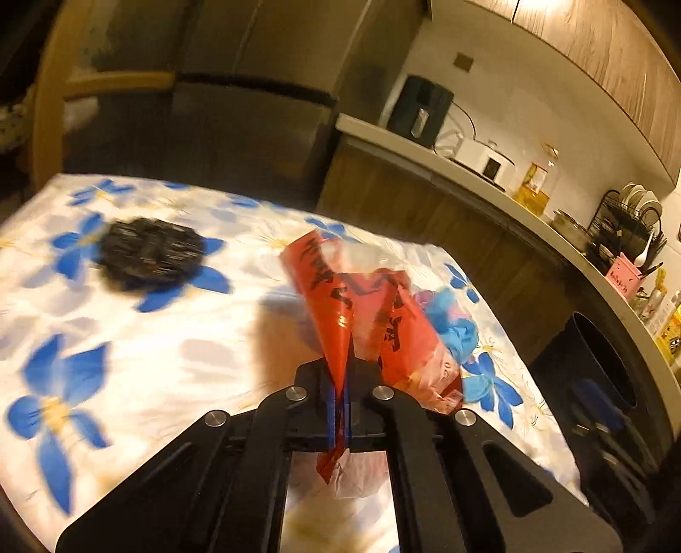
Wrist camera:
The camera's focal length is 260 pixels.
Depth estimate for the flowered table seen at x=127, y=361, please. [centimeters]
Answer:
11.7 centimeters
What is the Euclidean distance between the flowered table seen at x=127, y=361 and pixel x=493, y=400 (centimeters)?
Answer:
30.3 centimeters
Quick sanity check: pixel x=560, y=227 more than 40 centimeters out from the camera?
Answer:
yes
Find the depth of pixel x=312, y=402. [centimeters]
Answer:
8.1 centimeters
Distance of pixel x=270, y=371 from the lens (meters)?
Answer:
0.158 meters
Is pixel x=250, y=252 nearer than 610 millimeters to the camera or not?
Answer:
yes
